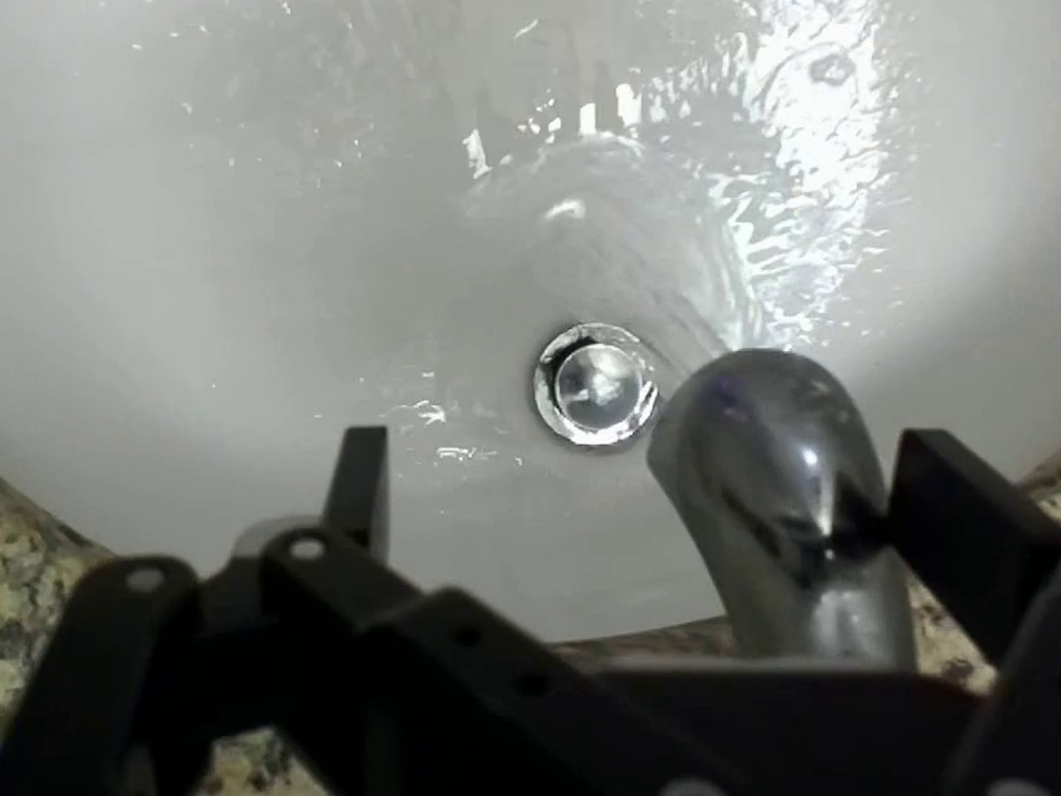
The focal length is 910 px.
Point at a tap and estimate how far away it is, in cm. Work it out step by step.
Location: (763, 457)
Opposite edges: (707, 566), (883, 480)
Apparent size = sqrt((883 - 707)^2 + (566 - 480)^2) = 196 px
Real size: about 3.5 cm
Distance from the camera = focal length * real size / apparent size = 910 * 3.5 / 196 = 16.2 cm
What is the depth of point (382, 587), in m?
0.10
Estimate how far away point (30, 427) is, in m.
0.24
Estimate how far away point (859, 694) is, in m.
0.09
